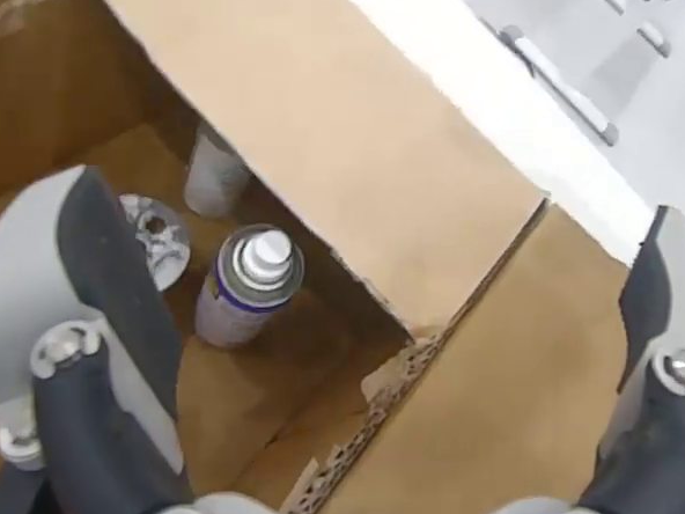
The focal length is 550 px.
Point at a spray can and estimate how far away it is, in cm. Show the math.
Location: (245, 294)
Edge pixels: (209, 269), (284, 307)
Apparent size = sqrt((284 - 209)^2 + (307 - 269)^2) = 84 px
Real size ≈ 4.2 cm
Depth = focal length * real size / apparent size = 550 * 4.2 / 84 = 27.5 cm
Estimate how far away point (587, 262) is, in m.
0.288
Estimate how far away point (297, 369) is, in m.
0.358
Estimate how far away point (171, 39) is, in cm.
25.6
